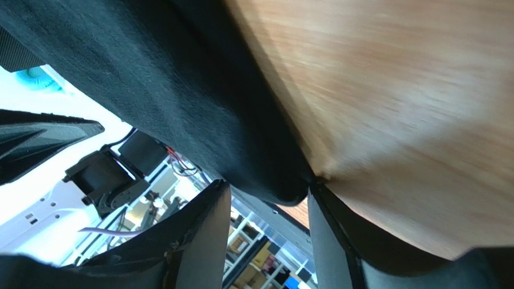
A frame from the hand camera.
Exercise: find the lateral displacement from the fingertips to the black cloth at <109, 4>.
left 35 mm

